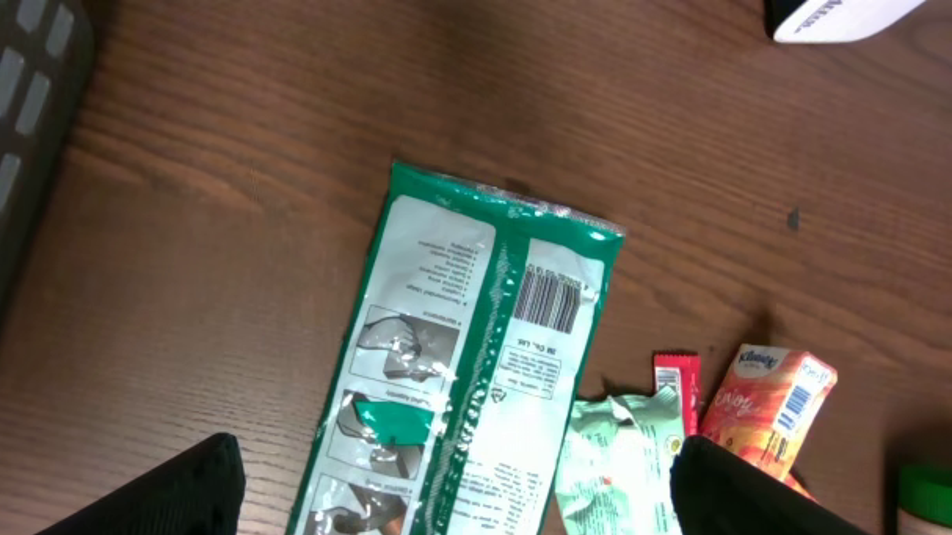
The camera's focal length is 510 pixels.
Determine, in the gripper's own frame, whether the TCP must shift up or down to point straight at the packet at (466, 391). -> down
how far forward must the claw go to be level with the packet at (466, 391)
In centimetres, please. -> 15.6
